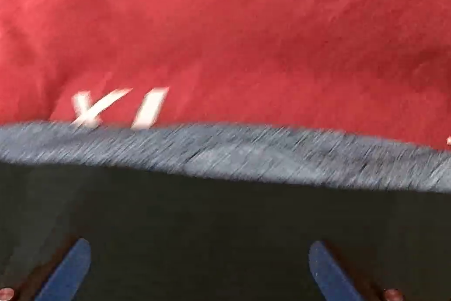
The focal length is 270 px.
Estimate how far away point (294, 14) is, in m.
0.136
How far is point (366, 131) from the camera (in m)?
0.172
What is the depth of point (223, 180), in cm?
16.8
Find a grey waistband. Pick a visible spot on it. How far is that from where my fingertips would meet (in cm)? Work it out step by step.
Where the fingertips would meet: at (197, 230), depth ≈ 13.1 cm
Grey waistband: at (330, 159), depth ≈ 15.9 cm
Forward = object depth − fingertip depth = 15.9 − 13.1 = 2.8 cm
Right of the fingertips ≈ 8.5 cm
Down from the fingertips ≈ -3.5 cm
Straight-line distance = √(forward² + right² + down²) = √(2.8² + 8.5² + (-3.5)²) = 9.6 cm
